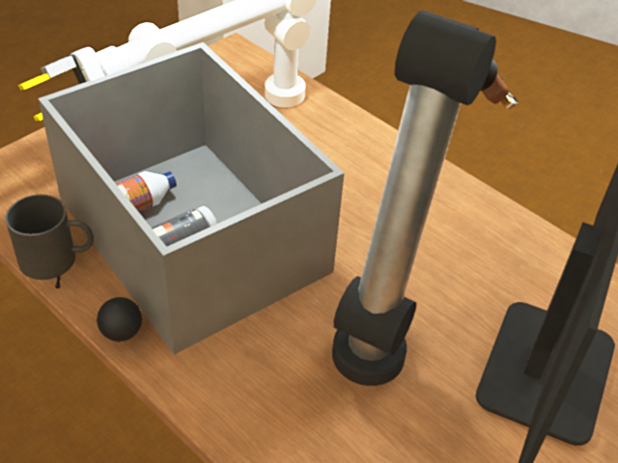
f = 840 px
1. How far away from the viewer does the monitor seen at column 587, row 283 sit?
About 101 cm.
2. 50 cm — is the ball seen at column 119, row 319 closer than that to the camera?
No
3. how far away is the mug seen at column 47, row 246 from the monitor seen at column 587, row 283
Close to 79 cm.
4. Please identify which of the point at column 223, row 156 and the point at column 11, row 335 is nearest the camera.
The point at column 223, row 156 is in front.
